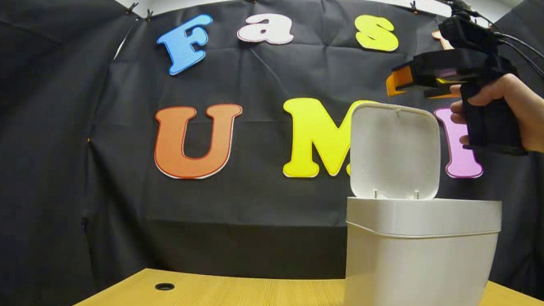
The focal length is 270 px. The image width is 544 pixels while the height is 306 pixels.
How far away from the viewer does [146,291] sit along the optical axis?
19.10 inches

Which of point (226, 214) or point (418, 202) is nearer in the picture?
point (418, 202)

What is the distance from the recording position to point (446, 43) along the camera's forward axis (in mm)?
915

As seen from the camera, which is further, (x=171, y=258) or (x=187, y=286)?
(x=171, y=258)

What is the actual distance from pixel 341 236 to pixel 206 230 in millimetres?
399

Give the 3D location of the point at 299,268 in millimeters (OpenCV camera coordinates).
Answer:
(80, 375, 676)

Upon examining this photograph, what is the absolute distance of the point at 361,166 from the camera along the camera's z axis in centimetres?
43.1

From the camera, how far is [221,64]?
0.90 m

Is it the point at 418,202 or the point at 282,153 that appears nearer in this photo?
the point at 418,202

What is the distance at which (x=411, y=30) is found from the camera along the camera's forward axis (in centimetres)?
97.1

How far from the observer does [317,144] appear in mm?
797

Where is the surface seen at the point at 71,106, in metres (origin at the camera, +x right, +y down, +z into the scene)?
(-0.661, -0.225, 0.675)

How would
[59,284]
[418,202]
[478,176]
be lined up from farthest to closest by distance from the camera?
1. [478,176]
2. [59,284]
3. [418,202]

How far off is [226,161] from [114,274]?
0.59m

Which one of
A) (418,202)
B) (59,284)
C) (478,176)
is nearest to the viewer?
(418,202)

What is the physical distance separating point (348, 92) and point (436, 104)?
0.34 metres

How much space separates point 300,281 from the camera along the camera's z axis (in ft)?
2.07

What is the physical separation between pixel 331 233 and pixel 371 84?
61.6 centimetres

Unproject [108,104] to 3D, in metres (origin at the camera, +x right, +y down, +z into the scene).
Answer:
(-0.583, -0.233, 0.805)

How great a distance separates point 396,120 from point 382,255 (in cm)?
29.2

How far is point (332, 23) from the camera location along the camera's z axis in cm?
96.0

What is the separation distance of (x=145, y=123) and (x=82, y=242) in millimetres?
510

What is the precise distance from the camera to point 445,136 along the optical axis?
75.6cm
